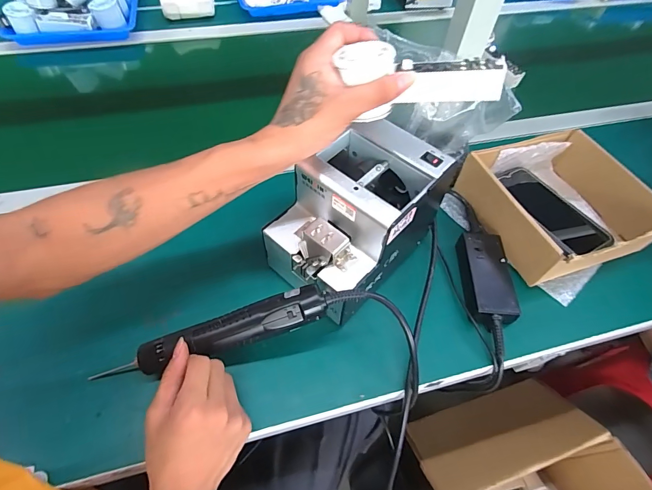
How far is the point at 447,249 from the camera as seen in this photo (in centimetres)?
52.5

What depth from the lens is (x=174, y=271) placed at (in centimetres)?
47.3

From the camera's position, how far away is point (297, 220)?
0.426 m

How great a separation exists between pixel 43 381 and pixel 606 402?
1.335 metres

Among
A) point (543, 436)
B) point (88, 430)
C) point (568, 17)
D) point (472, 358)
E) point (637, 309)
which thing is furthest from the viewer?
point (568, 17)

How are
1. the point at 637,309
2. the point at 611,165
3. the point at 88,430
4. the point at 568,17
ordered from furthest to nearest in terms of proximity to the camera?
the point at 568,17 → the point at 611,165 → the point at 637,309 → the point at 88,430

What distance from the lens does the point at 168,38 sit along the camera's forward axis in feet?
2.660

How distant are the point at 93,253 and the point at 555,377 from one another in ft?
3.526

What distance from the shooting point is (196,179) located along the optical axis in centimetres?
33.2

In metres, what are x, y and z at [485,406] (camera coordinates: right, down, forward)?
(0.337, 0.342, 0.801)

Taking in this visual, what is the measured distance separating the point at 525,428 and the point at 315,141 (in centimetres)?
70.7

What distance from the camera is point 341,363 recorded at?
0.416 meters

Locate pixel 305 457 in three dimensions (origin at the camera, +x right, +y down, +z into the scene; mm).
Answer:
(-29, 300, 529)

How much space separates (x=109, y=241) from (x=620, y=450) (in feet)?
2.952

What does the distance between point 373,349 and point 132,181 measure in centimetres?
30.0

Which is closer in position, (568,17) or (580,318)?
(580,318)

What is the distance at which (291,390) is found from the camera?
1.299 ft

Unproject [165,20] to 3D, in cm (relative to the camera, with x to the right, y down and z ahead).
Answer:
(-37.0, -51.7, 85.4)

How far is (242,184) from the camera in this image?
34.9 cm

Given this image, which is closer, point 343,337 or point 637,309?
point 343,337

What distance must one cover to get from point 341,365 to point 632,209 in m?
0.468

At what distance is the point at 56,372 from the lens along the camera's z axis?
15.51 inches

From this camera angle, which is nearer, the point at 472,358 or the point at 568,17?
the point at 472,358
